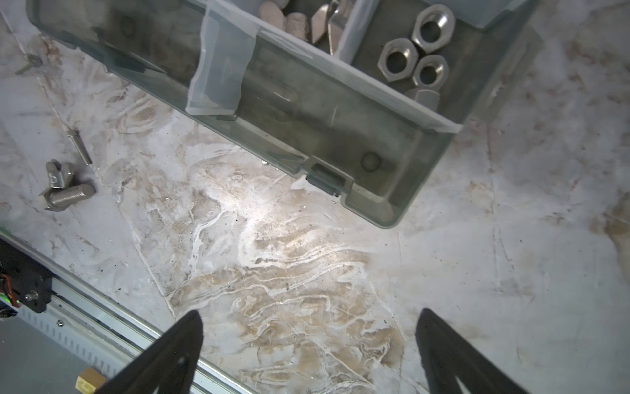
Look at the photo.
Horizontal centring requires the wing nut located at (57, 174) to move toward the right.
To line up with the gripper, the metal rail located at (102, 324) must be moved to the right in this image.
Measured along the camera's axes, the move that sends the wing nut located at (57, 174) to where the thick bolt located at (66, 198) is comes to 0.5 cm right, 2.4 cm down and 0.4 cm forward.
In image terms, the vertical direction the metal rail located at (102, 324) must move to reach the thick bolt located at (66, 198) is up.
